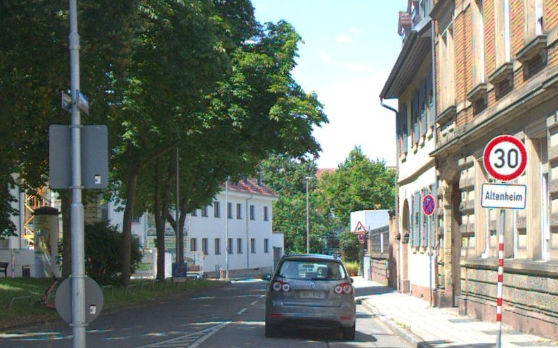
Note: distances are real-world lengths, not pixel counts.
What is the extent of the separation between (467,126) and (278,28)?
69.3 feet

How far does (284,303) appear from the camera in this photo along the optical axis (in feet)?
62.6

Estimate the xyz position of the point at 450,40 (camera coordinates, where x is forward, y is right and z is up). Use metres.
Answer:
(28.51, 4.61, 3.43)

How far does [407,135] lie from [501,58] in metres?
18.5

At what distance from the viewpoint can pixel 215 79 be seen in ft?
122

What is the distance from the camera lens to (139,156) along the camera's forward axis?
4436cm

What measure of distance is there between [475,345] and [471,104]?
8705mm

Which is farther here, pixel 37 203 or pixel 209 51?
pixel 37 203

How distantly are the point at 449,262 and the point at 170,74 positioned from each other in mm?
10693

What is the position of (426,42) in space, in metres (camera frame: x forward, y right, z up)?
(31.55, 4.41, 3.74)

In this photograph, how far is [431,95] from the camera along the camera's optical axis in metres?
32.5

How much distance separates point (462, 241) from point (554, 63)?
12.5 metres

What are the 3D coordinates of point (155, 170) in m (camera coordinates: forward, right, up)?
(53.57, -6.38, 0.17)

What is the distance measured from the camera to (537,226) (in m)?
19.7

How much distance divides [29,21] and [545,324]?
51.8 ft

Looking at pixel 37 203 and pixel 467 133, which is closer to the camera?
pixel 467 133

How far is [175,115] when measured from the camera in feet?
149

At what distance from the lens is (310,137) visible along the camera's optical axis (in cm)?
4421

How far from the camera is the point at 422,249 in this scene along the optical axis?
35.1 metres

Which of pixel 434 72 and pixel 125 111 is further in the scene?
pixel 125 111

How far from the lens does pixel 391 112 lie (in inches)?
1729

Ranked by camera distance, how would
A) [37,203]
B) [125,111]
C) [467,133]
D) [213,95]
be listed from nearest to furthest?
[467,133], [213,95], [125,111], [37,203]

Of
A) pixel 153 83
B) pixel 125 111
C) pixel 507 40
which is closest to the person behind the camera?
pixel 507 40
